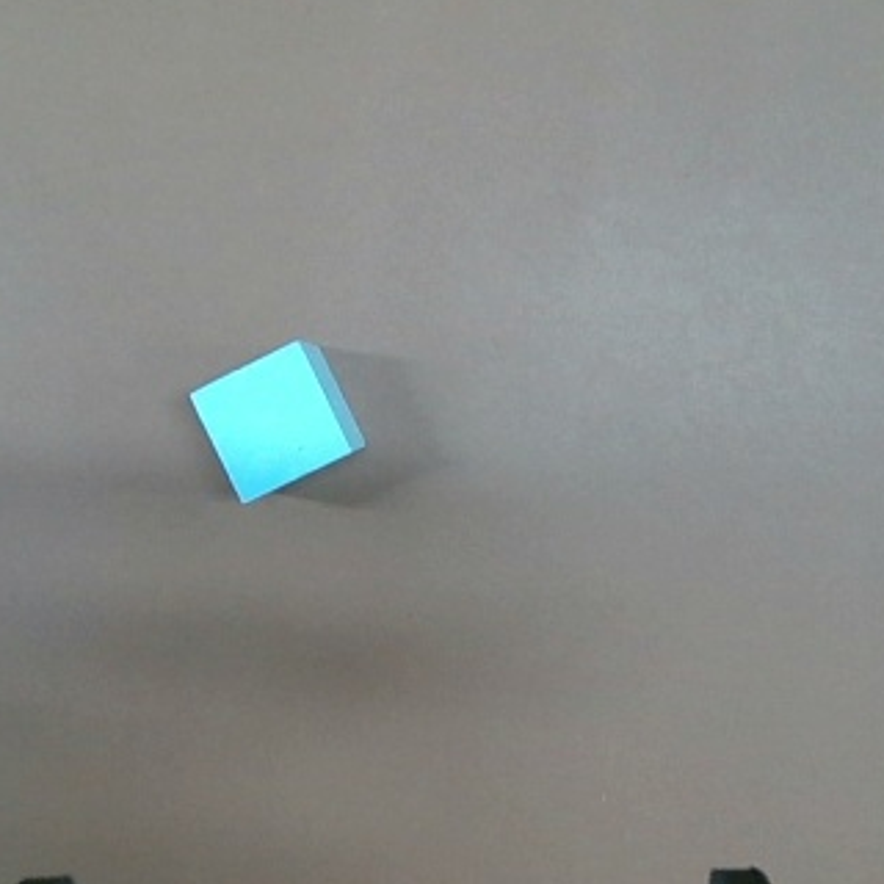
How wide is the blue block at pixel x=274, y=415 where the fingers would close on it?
I'd say 6 centimeters.
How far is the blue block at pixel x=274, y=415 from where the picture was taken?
It's 51 centimeters away.
